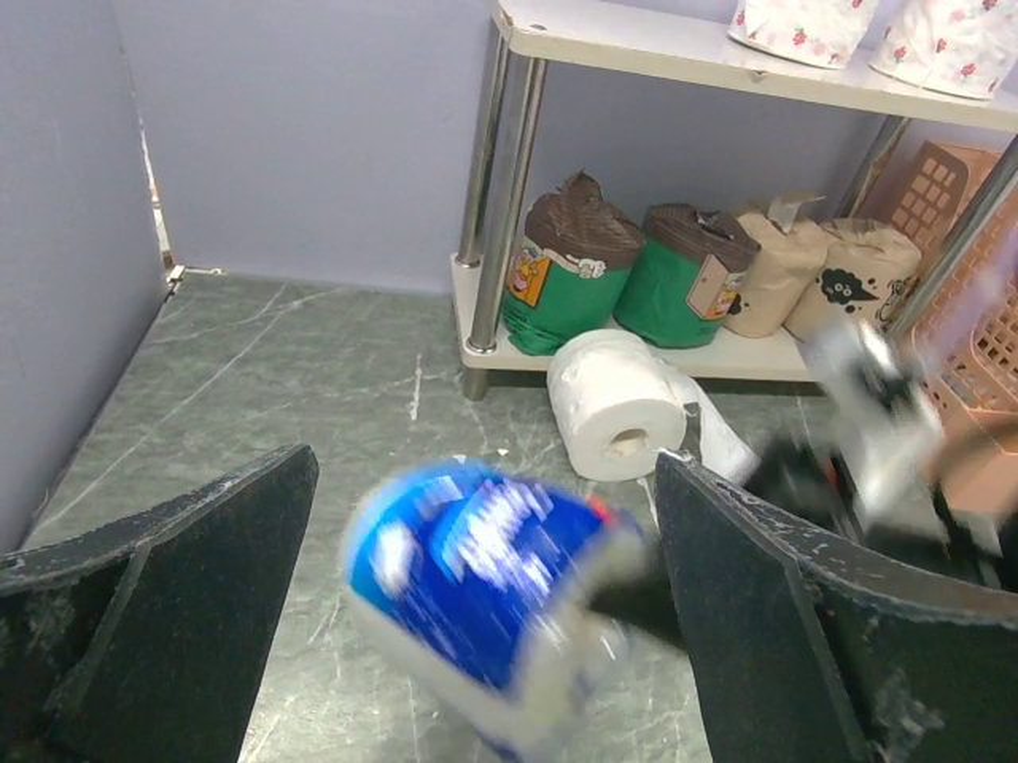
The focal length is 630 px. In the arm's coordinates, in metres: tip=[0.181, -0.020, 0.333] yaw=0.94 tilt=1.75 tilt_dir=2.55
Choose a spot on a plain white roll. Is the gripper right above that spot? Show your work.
Plain white roll: pixel (616, 409)
Going straight down, the gripper lands: below the picture
Error right in the picture ≈ 0.128 m
Error up in the picture ≈ 0.298 m
Picture right, in the arm's axes = (cos(yaw), sin(yaw)) = (cos(0.94), sin(0.94)) = (0.590, 0.808)
Picture up, in the arm's axes = (-sin(yaw), cos(yaw)) = (-0.808, 0.590)
Move = error right * picture right + error up * picture up = 0.128 * (0.590, 0.808) + 0.298 * (-0.808, 0.590) = (-0.165, 0.279) m
Target = tip + move = (0.181, -0.020) + (-0.165, 0.279) = (0.016, 0.259) m
Distance to move = sqrt((-0.165)^2 + 0.279^2) = 0.324 m
Lined up (within 0.02 m)? 0.324 >= 0.02, so no
